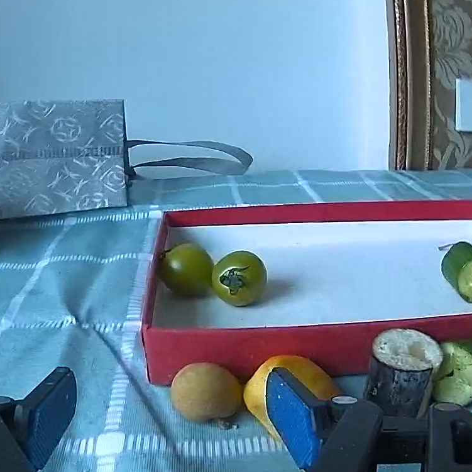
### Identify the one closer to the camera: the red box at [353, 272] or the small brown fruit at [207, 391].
the small brown fruit

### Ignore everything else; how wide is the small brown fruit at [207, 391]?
~3.2 centimeters

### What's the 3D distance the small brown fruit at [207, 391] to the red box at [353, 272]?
~18.2 centimeters

